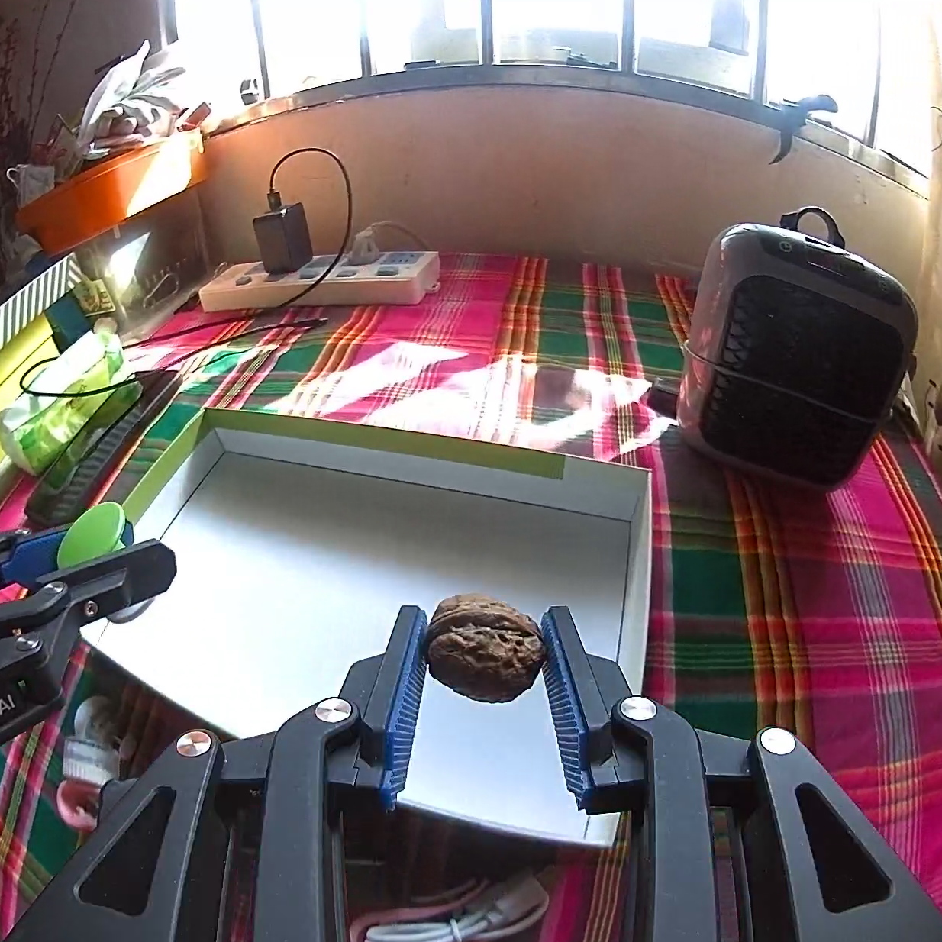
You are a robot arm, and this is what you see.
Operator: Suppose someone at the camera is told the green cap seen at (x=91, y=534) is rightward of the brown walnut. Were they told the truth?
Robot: no
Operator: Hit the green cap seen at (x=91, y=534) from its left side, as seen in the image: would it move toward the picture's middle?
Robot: yes
